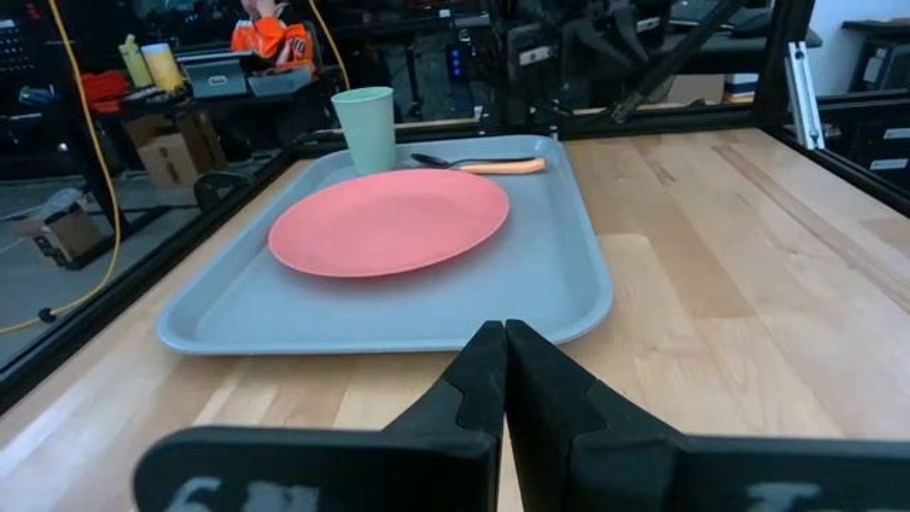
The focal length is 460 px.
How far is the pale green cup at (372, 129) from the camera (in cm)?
60.1
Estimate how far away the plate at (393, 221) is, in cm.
45.4
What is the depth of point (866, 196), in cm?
46.2
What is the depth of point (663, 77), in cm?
75.0
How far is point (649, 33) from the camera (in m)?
0.504
